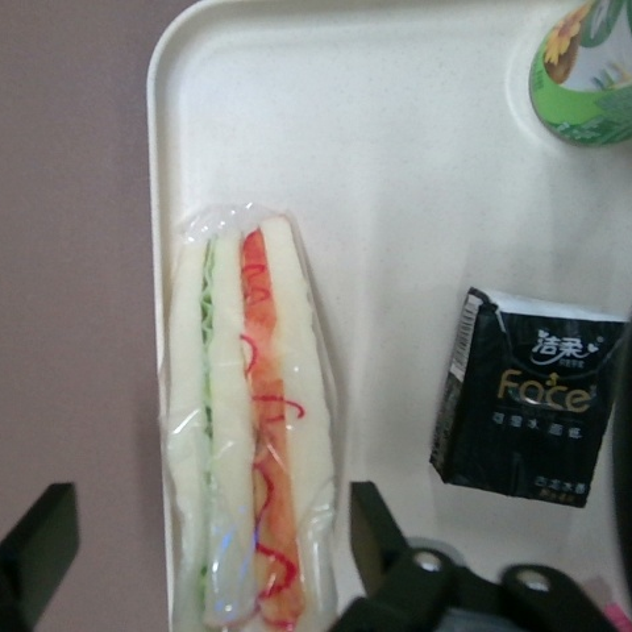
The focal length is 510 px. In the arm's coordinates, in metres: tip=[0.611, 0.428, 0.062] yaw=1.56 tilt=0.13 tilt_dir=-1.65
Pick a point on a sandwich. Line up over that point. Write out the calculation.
Sandwich: at (252, 421)
Spot straight below the gripper: (217, 491)
Offset right in the picture ≈ 0.011 m
Offset up in the picture ≈ 0.021 m
Picture right, in the arm's axes = (cos(yaw), sin(yaw)) = (cos(1.56), sin(1.56)) = (0.011, 1.000)
Picture up, in the arm's axes = (-sin(yaw), cos(yaw)) = (-1.000, 0.011)
Move = offset right × picture right + offset up × picture up = 0.011 × (0.011, 1.000) + 0.021 × (-1.000, 0.011) = (-0.021, 0.011) m
Goal = tip + move = (0.611, 0.428) + (-0.021, 0.011) = (0.590, 0.439) m
Distance to move = √((-0.021)² + 0.011²) = 0.024 m
Lined up before the move (within 0.02 m)? 0.024 ≥ 0.02, so no
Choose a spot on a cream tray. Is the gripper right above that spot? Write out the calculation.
Cream tray: at (375, 158)
Spot straight below the gripper: (217, 491)
Offset right in the picture ≈ 0.054 m
Offset up in the picture ≈ 0.109 m
Picture right, in the arm's axes = (cos(yaw), sin(yaw)) = (cos(1.56), sin(1.56)) = (0.011, 1.000)
Picture up, in the arm's axes = (-sin(yaw), cos(yaw)) = (-1.000, 0.011)
Move = offset right × picture right + offset up × picture up = 0.054 × (0.011, 1.000) + 0.109 × (-1.000, 0.011) = (-0.108, 0.055) m
Goal = tip + move = (0.611, 0.428) + (-0.108, 0.055) = (0.503, 0.483) m
Distance to move = √((-0.108)² + 0.055²) = 0.121 m
Lined up (within 0.02 m)? 0.121 ≥ 0.02, so no
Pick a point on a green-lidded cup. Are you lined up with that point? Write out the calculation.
Green-lidded cup: at (601, 58)
Spot straight below the gripper: (217, 491)
Offset right in the picture ≈ 0.116 m
Offset up in the picture ≈ 0.128 m
Picture right, in the arm's axes = (cos(yaw), sin(yaw)) = (cos(1.56), sin(1.56)) = (0.011, 1.000)
Picture up, in the arm's axes = (-sin(yaw), cos(yaw)) = (-1.000, 0.011)
Move = offset right × picture right + offset up × picture up = 0.116 × (0.011, 1.000) + 0.128 × (-1.000, 0.011) = (-0.127, 0.117) m
Goal = tip + move = (0.611, 0.428) + (-0.127, 0.117) = (0.484, 0.545) m
Distance to move = √((-0.127)² + 0.117²) = 0.173 m
Lined up (within 0.02 m)? 0.173 ≥ 0.02, so no
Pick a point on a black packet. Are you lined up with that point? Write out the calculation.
Black packet: at (526, 394)
Spot straight below the gripper: (217, 491)
Offset right in the picture ≈ 0.105 m
Offset up in the picture ≈ 0.020 m
Picture right, in the arm's axes = (cos(yaw), sin(yaw)) = (cos(1.56), sin(1.56)) = (0.011, 1.000)
Picture up, in the arm's axes = (-sin(yaw), cos(yaw)) = (-1.000, 0.011)
Move = offset right × picture right + offset up × picture up = 0.105 × (0.011, 1.000) + 0.020 × (-1.000, 0.011) = (-0.019, 0.105) m
Goal = tip + move = (0.611, 0.428) + (-0.019, 0.105) = (0.592, 0.533) m
Distance to move = √((-0.019)² + 0.105²) = 0.107 m
Lined up (within 0.02 m)? 0.107 ≥ 0.02, so no
